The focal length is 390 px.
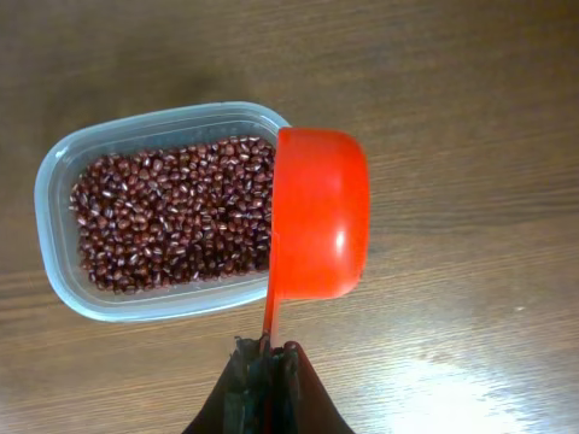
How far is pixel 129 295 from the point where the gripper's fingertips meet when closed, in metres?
0.176

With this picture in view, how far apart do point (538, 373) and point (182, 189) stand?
0.974 feet

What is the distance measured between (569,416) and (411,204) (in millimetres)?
199

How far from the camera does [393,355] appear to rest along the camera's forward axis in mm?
298

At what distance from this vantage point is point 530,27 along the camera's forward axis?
1.031 feet

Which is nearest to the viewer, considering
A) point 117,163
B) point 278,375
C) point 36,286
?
point 278,375

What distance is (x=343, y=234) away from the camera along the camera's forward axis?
0.096 meters

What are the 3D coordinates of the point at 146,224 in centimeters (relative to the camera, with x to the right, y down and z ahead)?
(-9.4, 0.5, 25.4)

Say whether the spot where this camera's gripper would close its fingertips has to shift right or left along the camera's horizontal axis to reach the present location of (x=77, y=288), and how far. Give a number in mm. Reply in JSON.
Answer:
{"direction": "left", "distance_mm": 121}

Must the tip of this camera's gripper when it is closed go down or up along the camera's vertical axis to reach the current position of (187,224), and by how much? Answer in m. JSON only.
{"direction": "up", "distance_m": 0.029}

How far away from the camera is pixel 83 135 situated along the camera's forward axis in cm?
22.4

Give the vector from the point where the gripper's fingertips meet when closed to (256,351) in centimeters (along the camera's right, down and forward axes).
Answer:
(-0.4, -0.6, -1.0)

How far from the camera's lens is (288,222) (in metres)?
0.095

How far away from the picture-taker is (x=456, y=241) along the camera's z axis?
0.997 feet

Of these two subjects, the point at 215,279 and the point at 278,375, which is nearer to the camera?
the point at 278,375

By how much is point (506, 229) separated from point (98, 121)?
0.327 m

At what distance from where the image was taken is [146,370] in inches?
11.49

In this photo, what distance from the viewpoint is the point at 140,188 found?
0.829ft

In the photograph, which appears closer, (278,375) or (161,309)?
(278,375)

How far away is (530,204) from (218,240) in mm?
239

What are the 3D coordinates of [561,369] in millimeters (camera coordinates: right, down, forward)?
(206, 116, 302)

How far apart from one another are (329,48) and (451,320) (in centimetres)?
23.0

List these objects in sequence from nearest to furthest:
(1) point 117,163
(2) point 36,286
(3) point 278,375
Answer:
(3) point 278,375, (1) point 117,163, (2) point 36,286

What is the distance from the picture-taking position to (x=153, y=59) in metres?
0.304

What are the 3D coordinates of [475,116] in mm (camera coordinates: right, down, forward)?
(145, -79, 309)

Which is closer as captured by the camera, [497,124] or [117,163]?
[117,163]

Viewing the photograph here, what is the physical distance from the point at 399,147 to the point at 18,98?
0.302m
